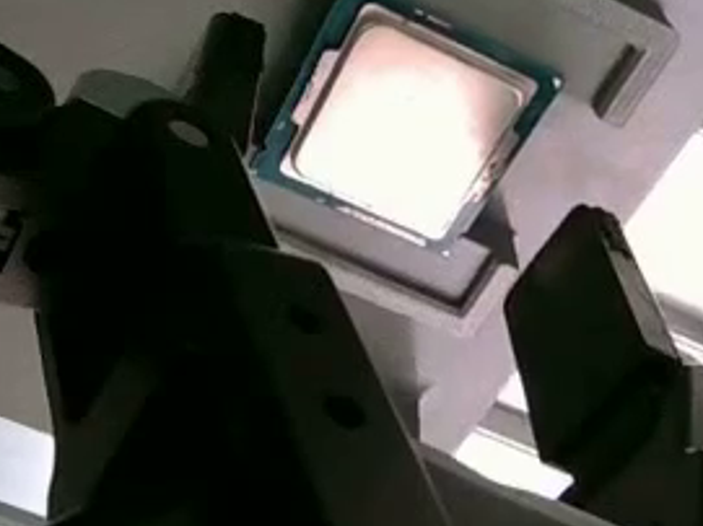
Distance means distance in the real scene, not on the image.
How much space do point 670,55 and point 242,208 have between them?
8.1 cm

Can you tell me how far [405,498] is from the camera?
0.249ft

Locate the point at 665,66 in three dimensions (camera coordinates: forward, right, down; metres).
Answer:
(0.157, 0.048, -0.030)

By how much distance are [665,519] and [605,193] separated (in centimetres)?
9.3

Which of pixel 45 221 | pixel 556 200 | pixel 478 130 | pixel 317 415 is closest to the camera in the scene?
pixel 317 415

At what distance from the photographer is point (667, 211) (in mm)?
191

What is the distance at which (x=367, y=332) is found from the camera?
201 mm

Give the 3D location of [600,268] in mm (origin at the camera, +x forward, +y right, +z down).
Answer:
(140, 34, 1)

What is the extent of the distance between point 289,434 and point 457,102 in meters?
0.093

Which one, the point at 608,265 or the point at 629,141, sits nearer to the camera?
the point at 608,265

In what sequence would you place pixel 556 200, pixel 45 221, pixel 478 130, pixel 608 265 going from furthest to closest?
1. pixel 556 200
2. pixel 478 130
3. pixel 608 265
4. pixel 45 221

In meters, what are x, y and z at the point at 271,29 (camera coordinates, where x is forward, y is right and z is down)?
(0.166, -0.013, -0.038)

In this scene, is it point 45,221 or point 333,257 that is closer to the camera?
point 45,221

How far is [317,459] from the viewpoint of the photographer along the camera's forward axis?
0.074 metres

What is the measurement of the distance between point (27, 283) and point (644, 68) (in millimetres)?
99

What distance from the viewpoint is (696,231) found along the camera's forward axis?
194mm

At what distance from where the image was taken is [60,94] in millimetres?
173

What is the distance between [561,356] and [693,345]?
82 millimetres

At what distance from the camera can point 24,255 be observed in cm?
10.4

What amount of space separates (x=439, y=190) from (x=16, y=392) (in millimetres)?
102

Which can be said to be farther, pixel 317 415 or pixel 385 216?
pixel 385 216

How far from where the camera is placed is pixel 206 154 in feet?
0.370

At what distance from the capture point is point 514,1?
0.153 meters
